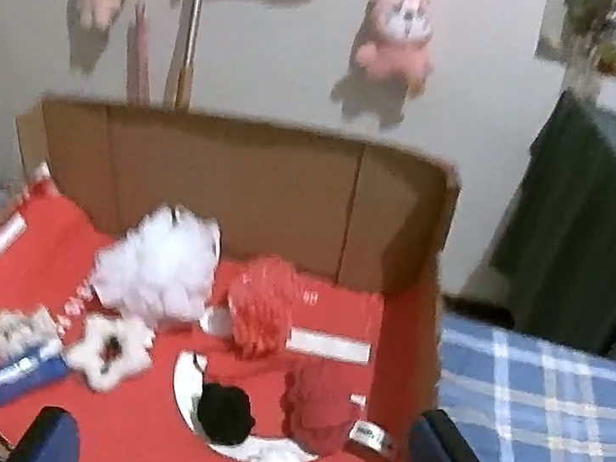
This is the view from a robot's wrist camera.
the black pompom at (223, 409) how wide 0.035 metres
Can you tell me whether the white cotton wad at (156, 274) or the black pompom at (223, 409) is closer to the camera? the black pompom
